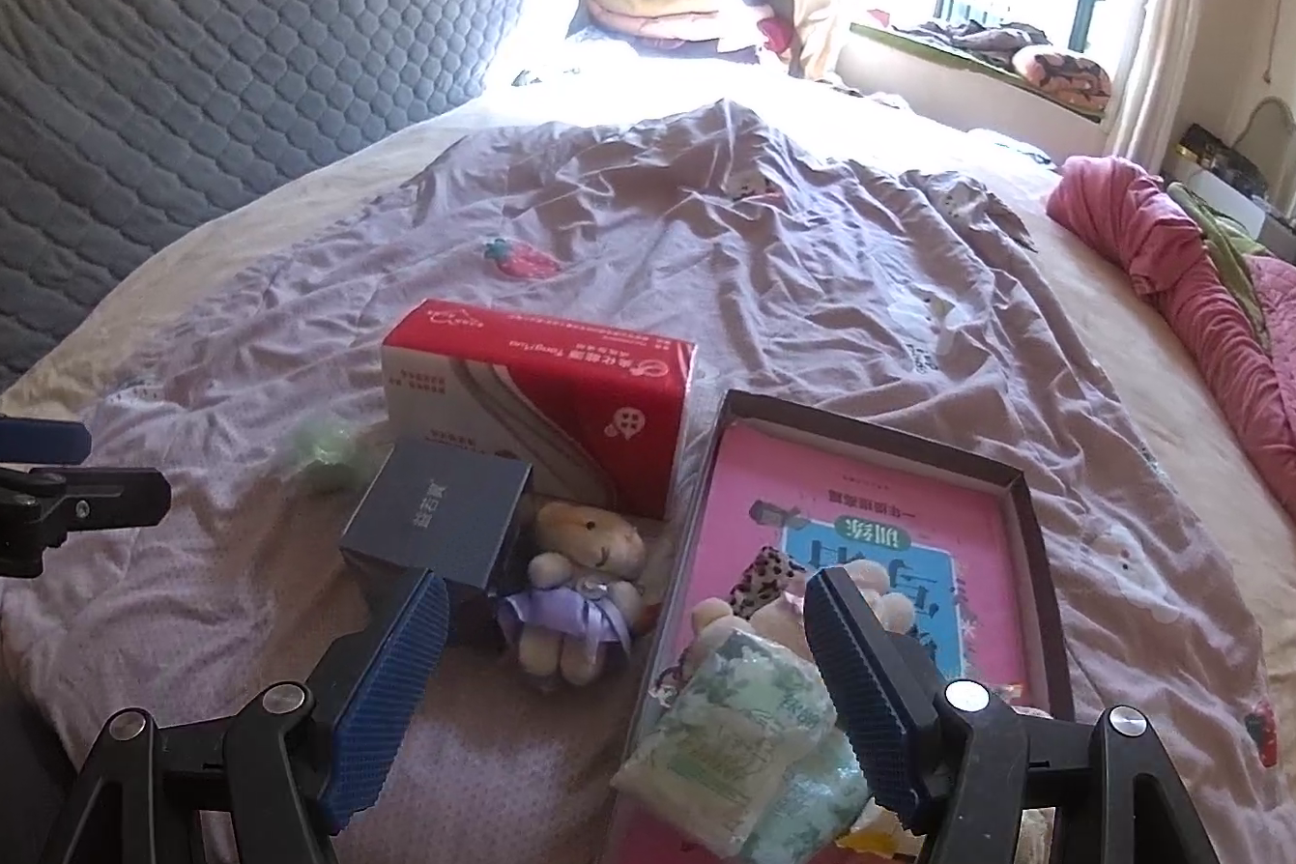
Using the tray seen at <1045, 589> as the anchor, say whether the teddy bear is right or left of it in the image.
left
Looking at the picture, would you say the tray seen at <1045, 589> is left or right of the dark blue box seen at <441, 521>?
right
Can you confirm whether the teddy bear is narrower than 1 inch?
no
